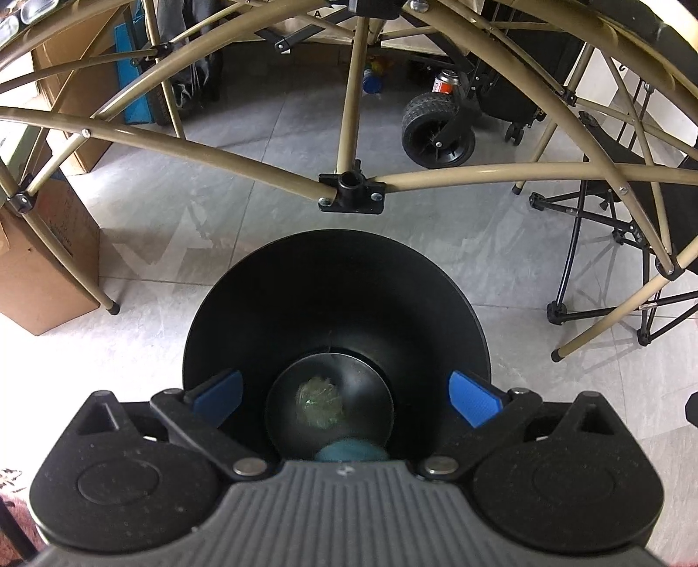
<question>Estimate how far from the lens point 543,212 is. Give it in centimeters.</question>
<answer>69.4 cm</answer>
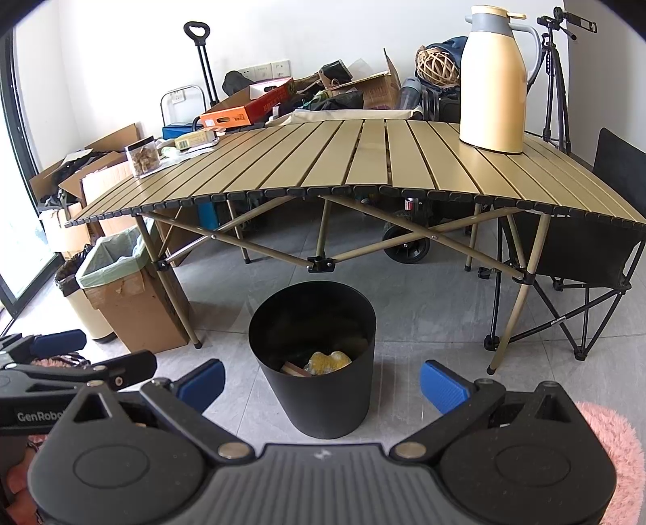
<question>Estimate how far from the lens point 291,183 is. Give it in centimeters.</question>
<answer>39.1 cm</answer>
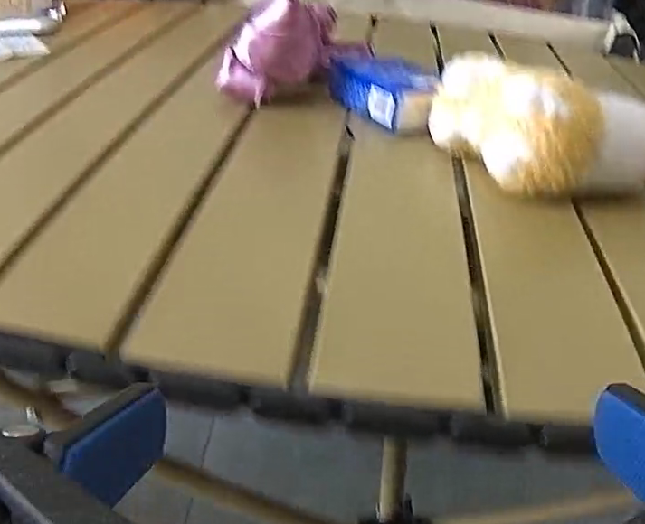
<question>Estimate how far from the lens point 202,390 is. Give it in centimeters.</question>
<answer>20.2 cm</answer>
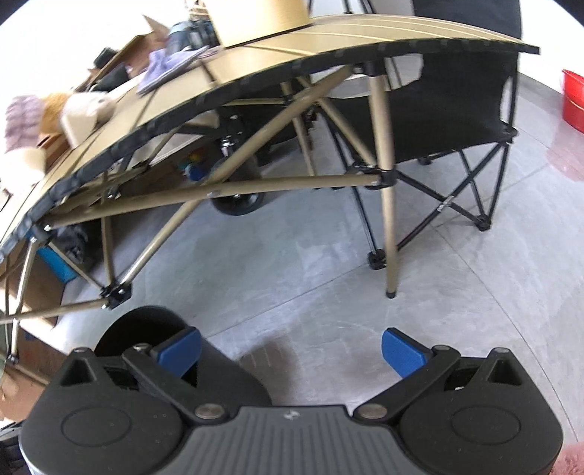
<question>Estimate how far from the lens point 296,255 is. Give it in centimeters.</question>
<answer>69.8 cm</answer>
